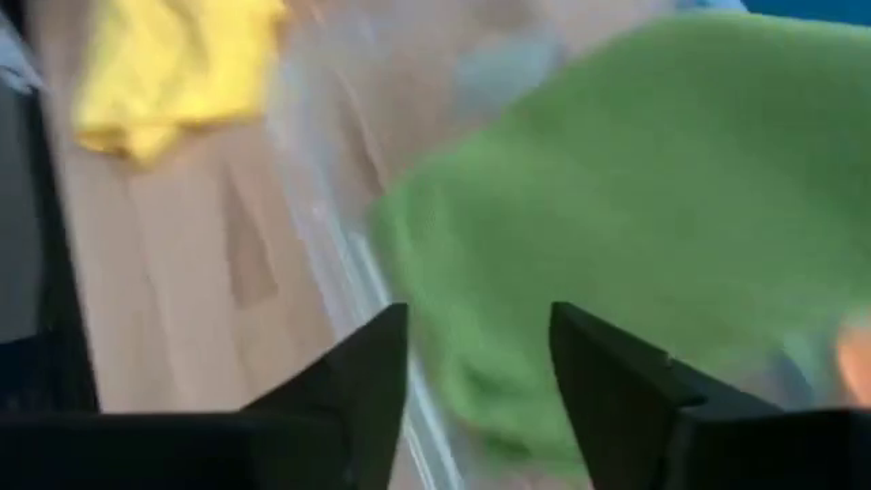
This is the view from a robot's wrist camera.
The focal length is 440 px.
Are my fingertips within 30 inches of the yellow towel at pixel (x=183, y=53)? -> yes
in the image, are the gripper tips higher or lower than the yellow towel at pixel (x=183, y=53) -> lower
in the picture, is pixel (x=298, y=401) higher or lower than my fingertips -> lower
